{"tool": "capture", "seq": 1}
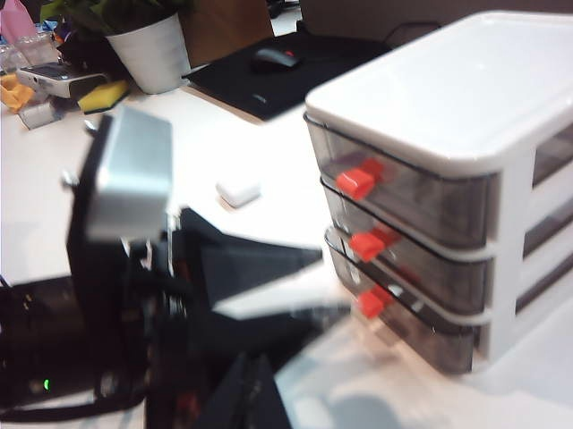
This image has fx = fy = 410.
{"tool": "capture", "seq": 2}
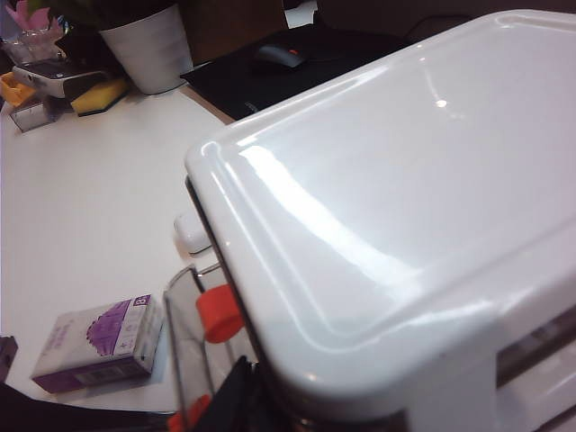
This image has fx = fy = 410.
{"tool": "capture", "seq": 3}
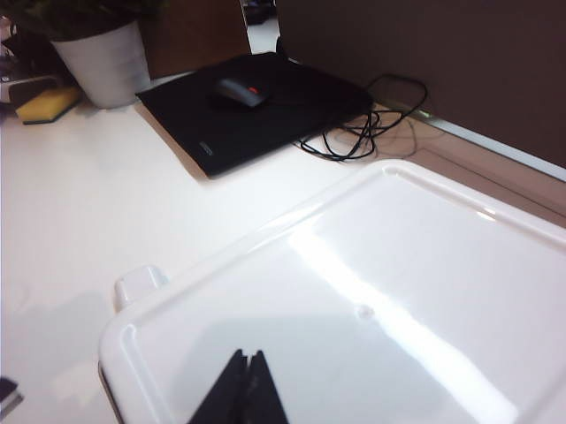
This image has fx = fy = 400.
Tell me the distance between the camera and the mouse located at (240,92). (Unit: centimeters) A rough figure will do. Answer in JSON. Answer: {"result_cm": 61}
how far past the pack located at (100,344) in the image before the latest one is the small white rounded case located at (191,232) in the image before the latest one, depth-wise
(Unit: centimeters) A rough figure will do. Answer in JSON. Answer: {"result_cm": 9}
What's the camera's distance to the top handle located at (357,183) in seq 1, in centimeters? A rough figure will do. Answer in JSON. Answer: {"result_cm": 21}
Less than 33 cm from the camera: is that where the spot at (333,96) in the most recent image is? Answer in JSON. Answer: {"result": false}
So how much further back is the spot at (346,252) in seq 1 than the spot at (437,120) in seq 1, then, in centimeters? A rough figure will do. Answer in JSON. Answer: {"result_cm": 10}
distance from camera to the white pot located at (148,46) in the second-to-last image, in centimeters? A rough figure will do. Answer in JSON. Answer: {"result_cm": 76}
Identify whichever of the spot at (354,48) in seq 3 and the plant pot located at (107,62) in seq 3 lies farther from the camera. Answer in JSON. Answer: {"result": "plant pot located at (107,62) in seq 3"}
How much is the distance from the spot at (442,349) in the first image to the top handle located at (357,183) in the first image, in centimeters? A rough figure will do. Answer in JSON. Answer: {"result_cm": 11}
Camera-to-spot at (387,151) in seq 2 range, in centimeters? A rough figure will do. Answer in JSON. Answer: {"result_cm": 13}
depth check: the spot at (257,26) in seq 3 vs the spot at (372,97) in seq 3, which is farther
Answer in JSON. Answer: {"result": "spot at (257,26) in seq 3"}
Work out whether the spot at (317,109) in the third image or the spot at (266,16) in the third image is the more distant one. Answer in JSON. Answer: {"result": "spot at (266,16) in the third image"}
